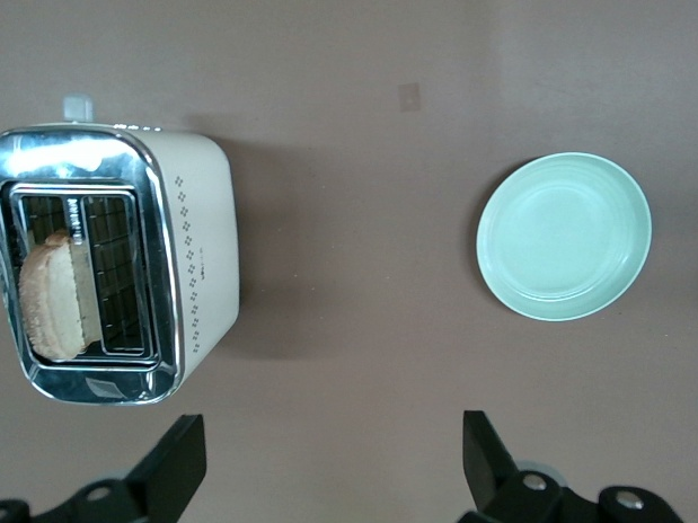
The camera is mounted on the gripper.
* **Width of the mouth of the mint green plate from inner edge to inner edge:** 18.7 centimeters
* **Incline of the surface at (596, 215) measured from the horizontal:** 3°
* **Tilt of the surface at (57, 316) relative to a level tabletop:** 87°
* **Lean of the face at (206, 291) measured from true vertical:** 1°
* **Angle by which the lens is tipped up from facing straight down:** 15°
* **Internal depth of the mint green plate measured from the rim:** 1.4 centimeters
